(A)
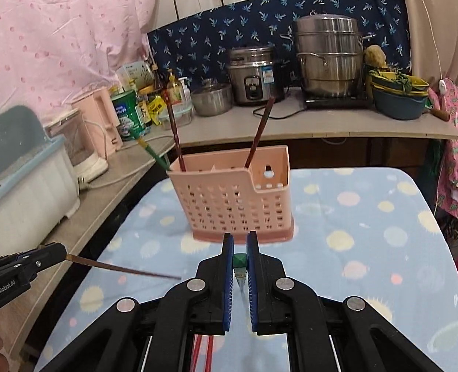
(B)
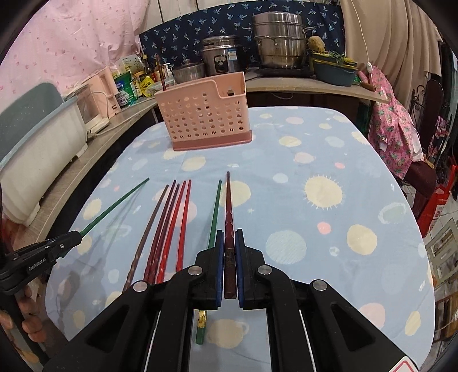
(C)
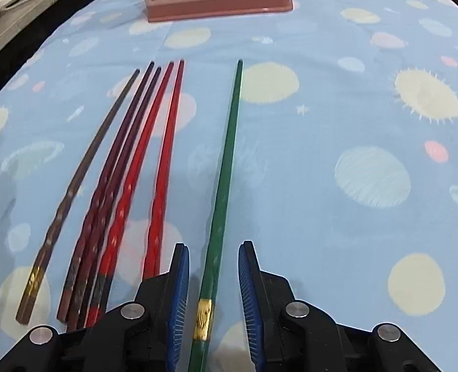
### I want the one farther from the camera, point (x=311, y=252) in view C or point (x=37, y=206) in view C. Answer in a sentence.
It would be point (x=37, y=206) in view C.

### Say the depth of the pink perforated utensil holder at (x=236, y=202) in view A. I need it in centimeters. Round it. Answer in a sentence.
It's roughly 34 cm from the lens.

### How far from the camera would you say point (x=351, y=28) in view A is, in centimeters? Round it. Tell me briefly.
Looks like 58 cm.

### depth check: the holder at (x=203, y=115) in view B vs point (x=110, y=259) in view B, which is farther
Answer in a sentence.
The holder at (x=203, y=115) in view B is the farther one.

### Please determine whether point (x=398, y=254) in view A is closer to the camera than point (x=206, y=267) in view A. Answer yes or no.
no

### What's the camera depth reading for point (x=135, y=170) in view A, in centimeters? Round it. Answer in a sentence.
Point (x=135, y=170) in view A sits about 58 cm away.

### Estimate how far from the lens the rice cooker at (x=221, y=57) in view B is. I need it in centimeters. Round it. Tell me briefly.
75 cm, roughly.

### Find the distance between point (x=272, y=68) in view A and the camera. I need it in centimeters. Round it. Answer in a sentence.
Point (x=272, y=68) in view A sits about 85 cm away.

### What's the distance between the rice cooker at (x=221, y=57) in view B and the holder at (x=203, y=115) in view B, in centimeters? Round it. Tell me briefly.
70 cm

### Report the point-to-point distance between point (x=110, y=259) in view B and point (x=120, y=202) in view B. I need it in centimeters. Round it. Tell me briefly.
Best guess: 13 cm.

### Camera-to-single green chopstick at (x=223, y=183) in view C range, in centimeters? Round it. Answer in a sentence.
I'd estimate 18 cm.

